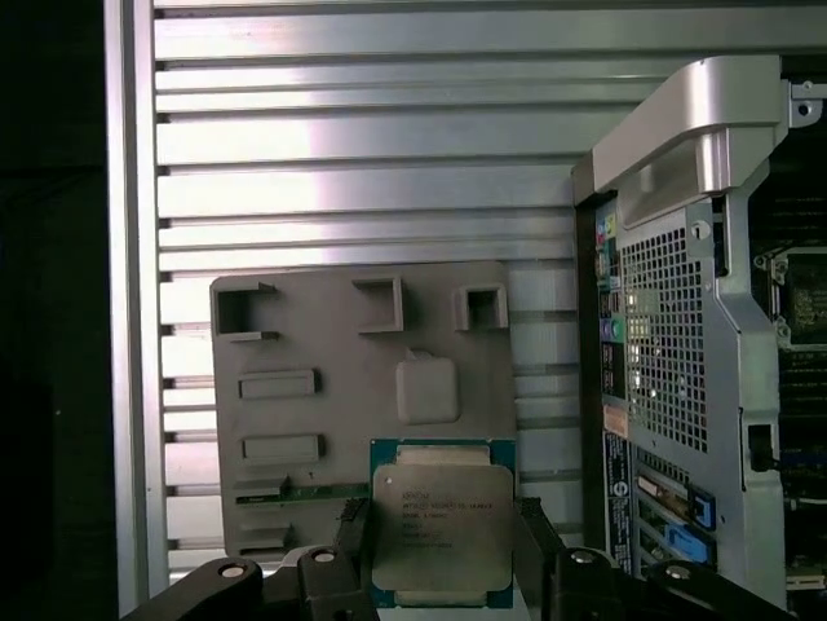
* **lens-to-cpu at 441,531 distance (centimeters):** 15.3
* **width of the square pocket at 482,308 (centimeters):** 3.5
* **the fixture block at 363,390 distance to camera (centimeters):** 37.4
